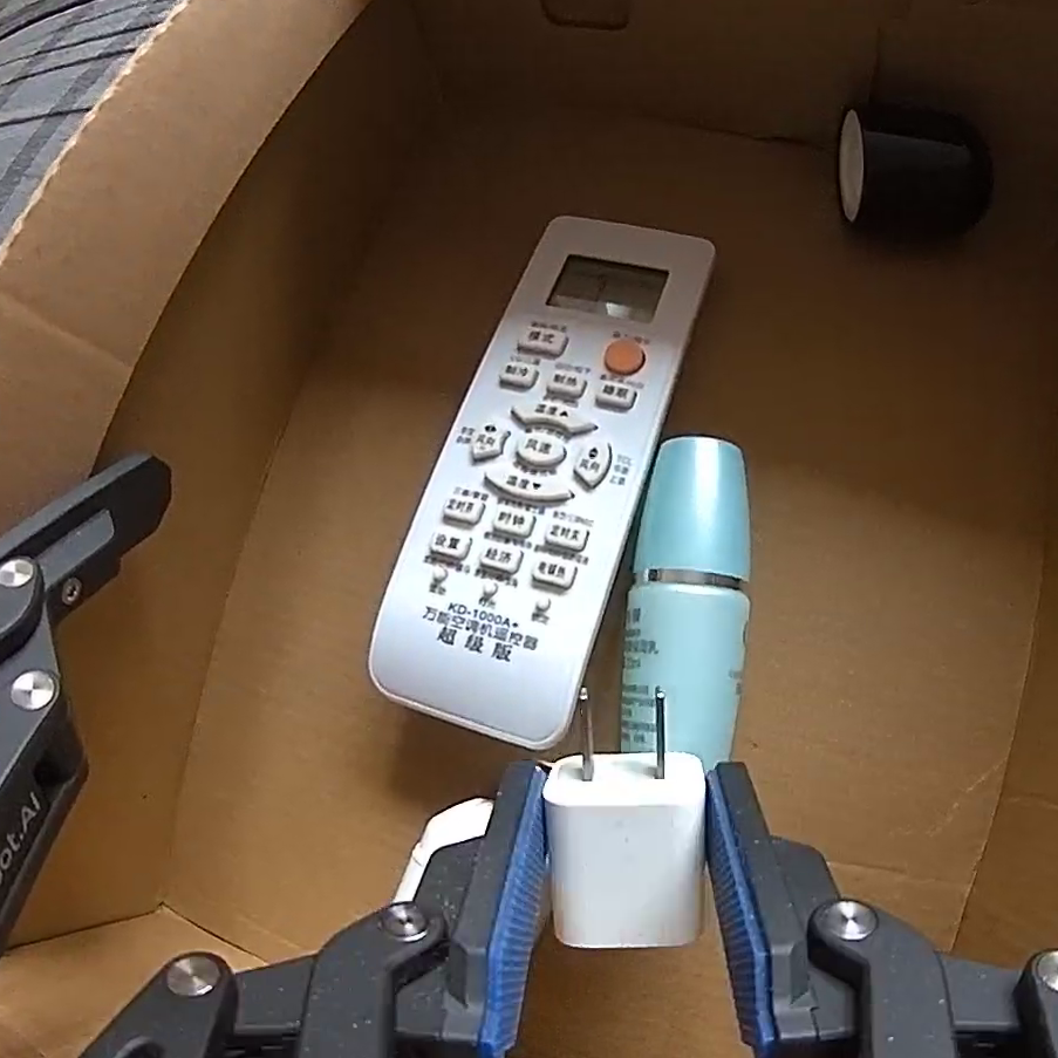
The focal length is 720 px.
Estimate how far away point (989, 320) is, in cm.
17.5
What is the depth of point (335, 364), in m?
0.189
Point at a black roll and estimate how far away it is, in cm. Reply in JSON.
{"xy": [915, 168], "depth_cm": 15.3}
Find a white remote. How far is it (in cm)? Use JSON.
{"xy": [540, 466], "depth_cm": 15.6}
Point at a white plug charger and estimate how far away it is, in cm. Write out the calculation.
Position in the image: (628, 853)
Endpoints: (546, 819), (703, 819)
Apparent size = 703 - 546 = 157 px
Actual size: about 2.4 cm
Distance from the camera = focal length * actual size / apparent size = 720 * 2.4 / 157 = 11.0 cm
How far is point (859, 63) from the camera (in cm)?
15.3
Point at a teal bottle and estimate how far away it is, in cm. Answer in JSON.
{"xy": [693, 595], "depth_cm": 14.5}
